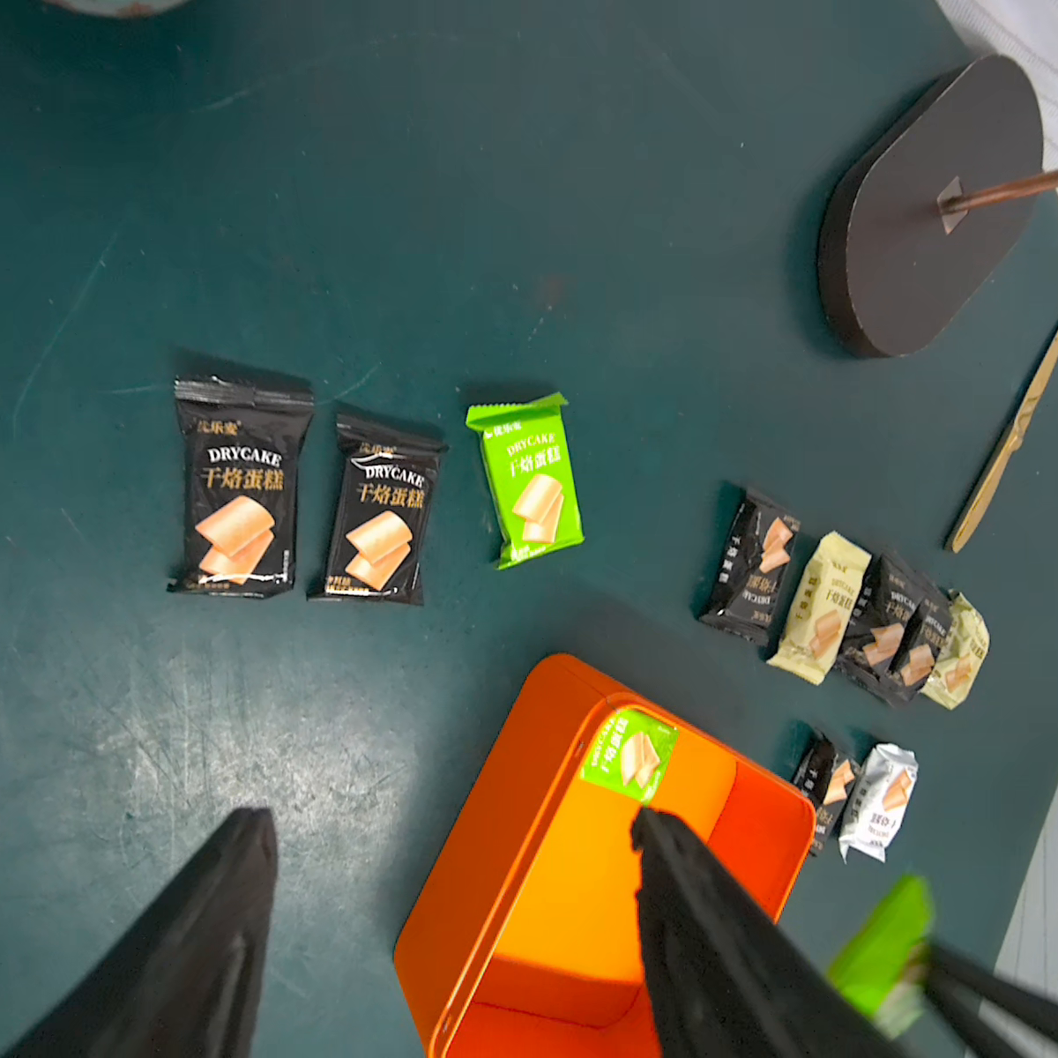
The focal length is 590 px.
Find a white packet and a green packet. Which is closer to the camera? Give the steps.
White packet: pixel (879, 802), depth ≈ 42.8 cm
Green packet: pixel (526, 457), depth ≈ 28.1 cm
Depths: 28.1 < 42.8
Closer to the camera: green packet
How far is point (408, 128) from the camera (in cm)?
25.3
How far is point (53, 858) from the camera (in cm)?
23.6
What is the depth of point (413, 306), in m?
0.264
